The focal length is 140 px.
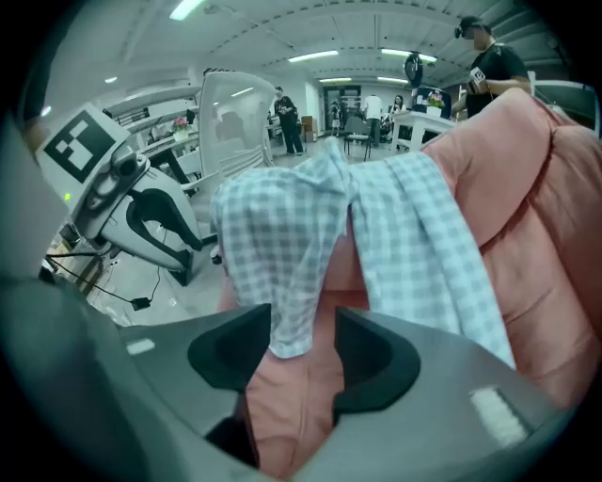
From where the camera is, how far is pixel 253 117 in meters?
0.494

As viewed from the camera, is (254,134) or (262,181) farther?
(254,134)

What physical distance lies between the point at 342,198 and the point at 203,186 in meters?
0.491

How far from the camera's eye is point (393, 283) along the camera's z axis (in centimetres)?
13.6

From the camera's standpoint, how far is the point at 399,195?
16.2 centimetres

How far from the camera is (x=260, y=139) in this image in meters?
0.638

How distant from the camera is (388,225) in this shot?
155mm

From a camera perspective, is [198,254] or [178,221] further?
[198,254]

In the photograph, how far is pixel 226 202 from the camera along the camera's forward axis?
0.583 feet

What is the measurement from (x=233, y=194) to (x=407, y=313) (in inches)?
9.97

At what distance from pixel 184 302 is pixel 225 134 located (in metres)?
0.942

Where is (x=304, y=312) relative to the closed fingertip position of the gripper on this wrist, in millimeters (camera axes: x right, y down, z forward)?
(7, 48, 69)

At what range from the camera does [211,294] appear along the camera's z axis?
2.377 feet

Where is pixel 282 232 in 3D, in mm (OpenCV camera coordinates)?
(-26, -5, 173)

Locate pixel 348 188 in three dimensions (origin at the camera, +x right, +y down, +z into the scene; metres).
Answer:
(0.054, -0.058, 0.164)

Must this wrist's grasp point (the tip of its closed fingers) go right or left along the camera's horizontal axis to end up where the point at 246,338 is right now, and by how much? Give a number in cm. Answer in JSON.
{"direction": "left", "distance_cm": 2.5}

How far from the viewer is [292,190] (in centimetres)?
17.2

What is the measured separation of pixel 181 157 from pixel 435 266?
206.4cm

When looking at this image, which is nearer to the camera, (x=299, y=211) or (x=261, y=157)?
(x=299, y=211)

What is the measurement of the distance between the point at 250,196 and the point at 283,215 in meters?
0.052

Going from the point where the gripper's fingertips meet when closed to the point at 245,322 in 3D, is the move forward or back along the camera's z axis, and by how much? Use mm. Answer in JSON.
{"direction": "back", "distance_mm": 42}

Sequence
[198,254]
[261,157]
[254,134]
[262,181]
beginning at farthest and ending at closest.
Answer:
[198,254] > [261,157] > [254,134] > [262,181]

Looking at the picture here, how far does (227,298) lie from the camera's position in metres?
0.245

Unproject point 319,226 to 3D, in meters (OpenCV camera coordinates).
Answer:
(0.018, -0.011, 0.162)

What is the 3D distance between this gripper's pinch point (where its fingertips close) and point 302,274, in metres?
0.068

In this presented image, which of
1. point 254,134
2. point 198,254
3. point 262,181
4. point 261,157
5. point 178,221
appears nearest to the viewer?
point 178,221

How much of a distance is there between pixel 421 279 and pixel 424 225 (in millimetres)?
60
